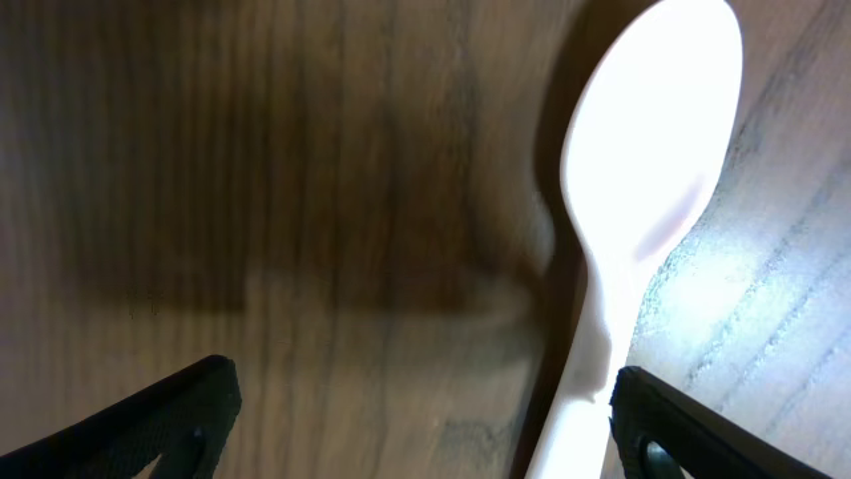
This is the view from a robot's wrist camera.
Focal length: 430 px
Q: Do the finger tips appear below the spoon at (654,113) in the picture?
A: yes
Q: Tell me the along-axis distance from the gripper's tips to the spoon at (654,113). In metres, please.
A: 0.023 m
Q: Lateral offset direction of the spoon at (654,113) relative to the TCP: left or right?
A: right
